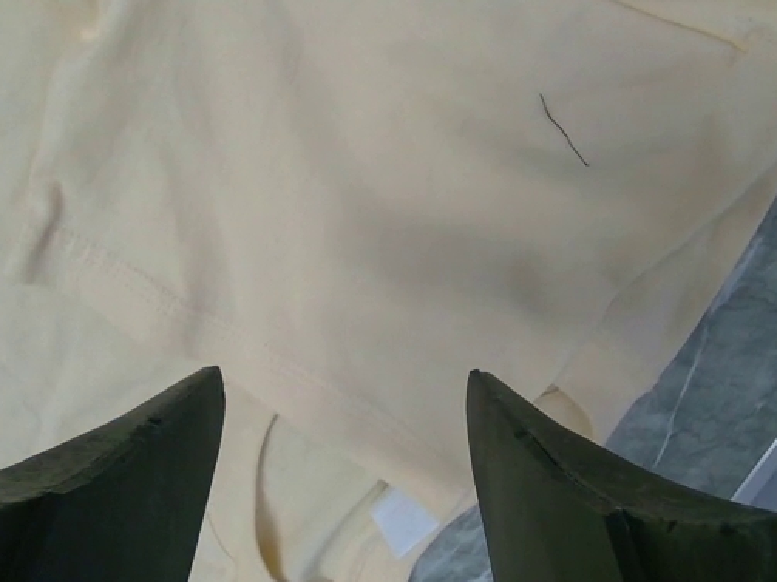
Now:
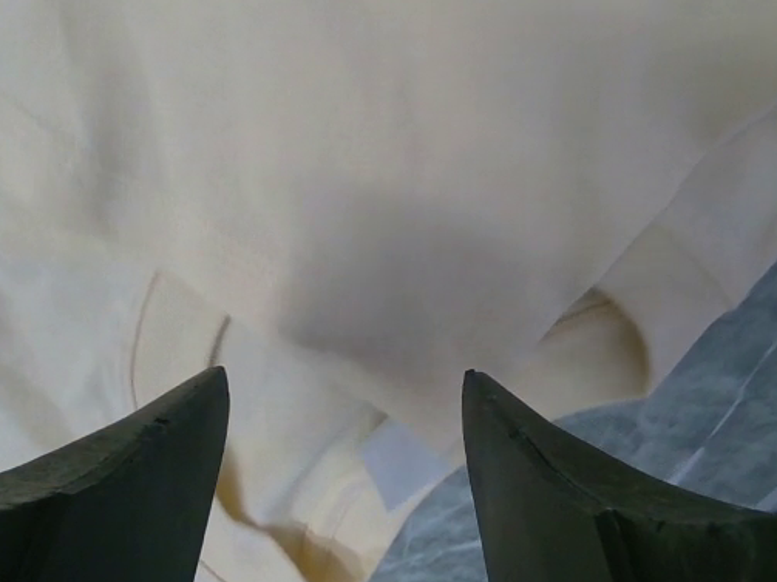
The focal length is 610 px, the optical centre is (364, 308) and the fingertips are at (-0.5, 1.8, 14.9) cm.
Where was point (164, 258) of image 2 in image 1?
[232, 372]
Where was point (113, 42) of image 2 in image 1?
[203, 226]
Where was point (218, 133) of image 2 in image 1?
[271, 283]
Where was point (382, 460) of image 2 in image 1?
[389, 516]
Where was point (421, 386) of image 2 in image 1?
[419, 460]
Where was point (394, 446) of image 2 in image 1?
[398, 503]
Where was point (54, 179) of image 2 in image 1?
[159, 320]
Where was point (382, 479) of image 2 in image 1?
[389, 531]
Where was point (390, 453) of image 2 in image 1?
[395, 508]
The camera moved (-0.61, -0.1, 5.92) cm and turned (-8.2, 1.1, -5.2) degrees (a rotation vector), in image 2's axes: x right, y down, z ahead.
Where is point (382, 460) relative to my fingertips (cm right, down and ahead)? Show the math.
Match in image 1: (389, 516)
Lens distortion: small
Without the rotation = (389, 516) rotated by (8.2, -1.1, 5.2) degrees = (362, 423)
Disparity in y = 423 - 460 = -37 px
Pixels from centre = 423 - 308 = 115 px
Depth = (focal length * move down - pixels from centre * move ahead) / disparity = (610 * (-0.1) - 115 * 5.92) / (-37) = (-61 - 680.8) / (-37) = -741.8 / (-37) = 20.0 cm
Right of the camera = (x - centre x) * depth / focal length = (382 - 364) * 20.0 / 610 = 0.6 cm
Down from the camera = (y - centre y) * depth / focal length = (460 - 308) * 20.0 / 610 = 5.0 cm
From the fingertips = (right, down, depth) - fingertips = (0.6, 5.0, 20.0) - (-0.5, 1.8, 14.9) = (1.1, 3.2, 5.1) cm
Would the fingertips close on that exact spot? no
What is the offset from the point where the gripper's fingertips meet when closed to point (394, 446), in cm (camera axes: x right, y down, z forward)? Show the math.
Match in image 1: (398, 503)
Lens distortion: small
Without the rotation = (398, 503) rotated by (8.2, -1.1, 5.2) degrees = (372, 412)
Disparity in y = 412 - 446 = -34 px
Pixels from centre = 412 - 308 = 104 px
Depth = (focal length * move down - pixels from centre * move ahead) / disparity = (610 * (-0.1) - 104 * 5.92) / (-34) = (-61 - 615.68) / (-34) = -676.68 / (-34) = 19.9 cm
Right of the camera = (x - centre x) * depth / focal length = (394 - 364) * 19.9 / 610 = 1.0 cm
Down from the camera = (y - centre y) * depth / focal length = (446 - 308) * 19.9 / 610 = 4.5 cm
From the fingertips = (right, down, depth) - fingertips = (1.0, 4.5, 19.9) - (-0.5, 1.8, 14.9) = (1.5, 2.7, 5.0) cm
Would the fingertips close on that exact spot? no
